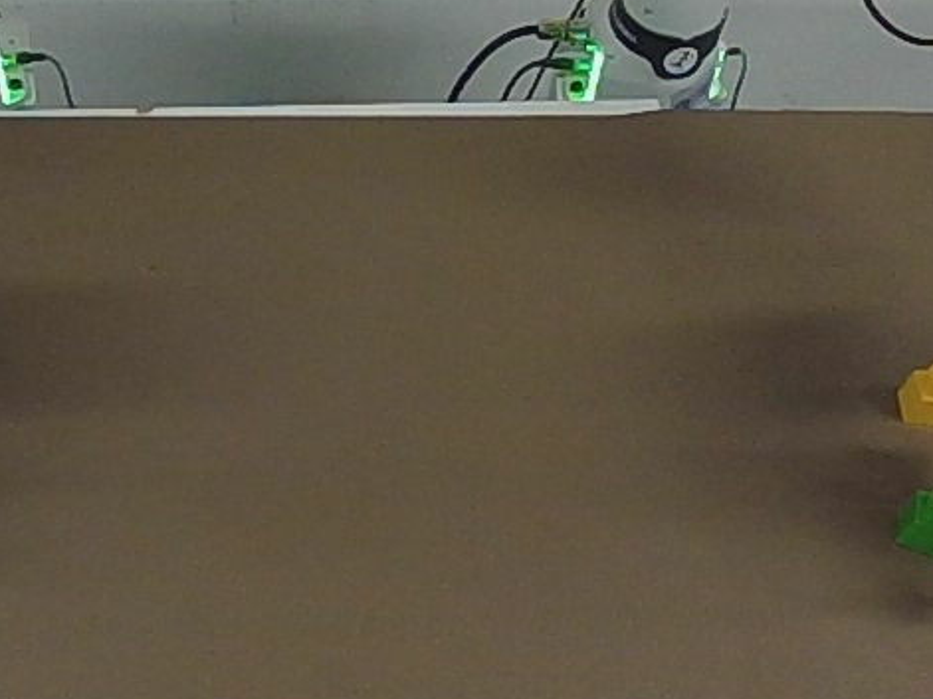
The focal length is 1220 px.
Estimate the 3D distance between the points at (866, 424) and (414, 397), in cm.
38.4
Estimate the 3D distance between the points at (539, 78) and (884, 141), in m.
0.389
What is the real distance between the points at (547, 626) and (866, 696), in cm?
23.6
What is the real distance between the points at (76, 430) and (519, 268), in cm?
43.4
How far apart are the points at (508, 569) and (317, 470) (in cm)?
17.4
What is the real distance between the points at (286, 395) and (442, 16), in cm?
109.2
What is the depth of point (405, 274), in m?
1.131
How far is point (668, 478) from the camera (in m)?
1.009
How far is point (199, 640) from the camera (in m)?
0.920
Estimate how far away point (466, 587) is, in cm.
94.6
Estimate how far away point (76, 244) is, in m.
1.144
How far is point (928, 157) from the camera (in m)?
1.224
